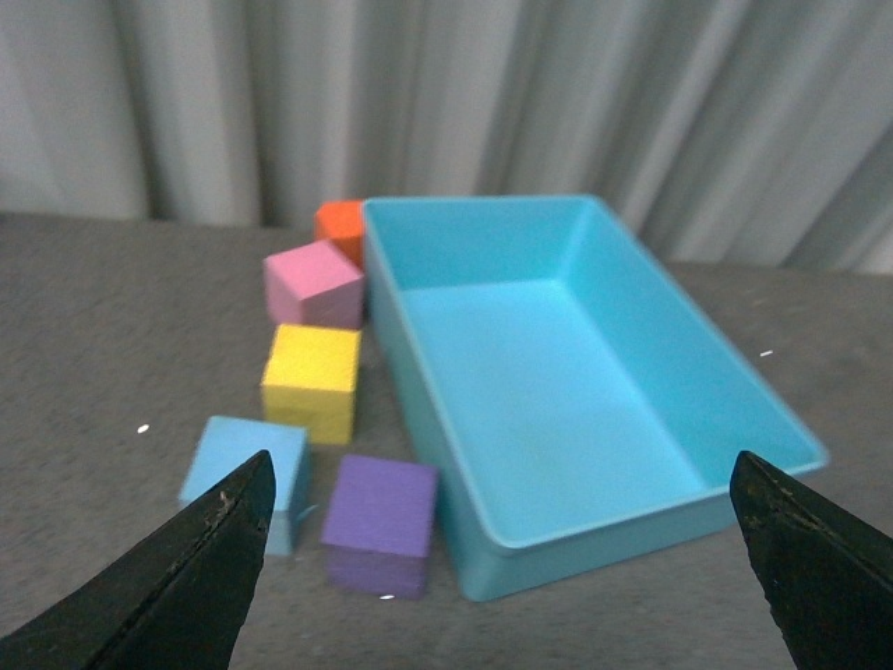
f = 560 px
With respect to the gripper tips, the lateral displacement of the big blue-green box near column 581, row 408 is 4.2 inches right.
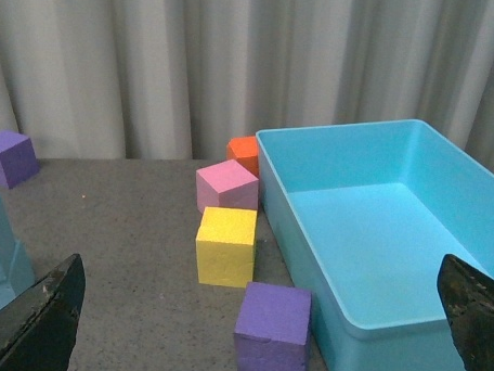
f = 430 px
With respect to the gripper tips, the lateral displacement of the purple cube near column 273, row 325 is 1.5 inches right.
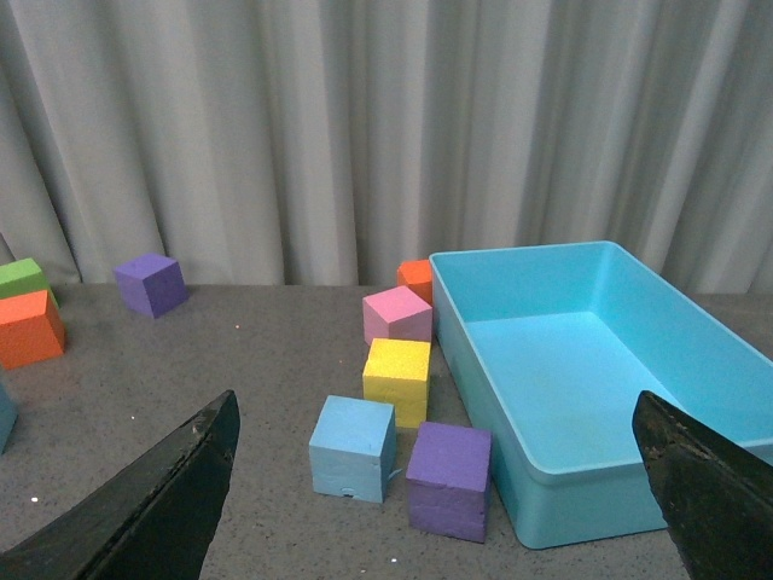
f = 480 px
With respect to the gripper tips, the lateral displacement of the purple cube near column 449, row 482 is 1.4 inches right.
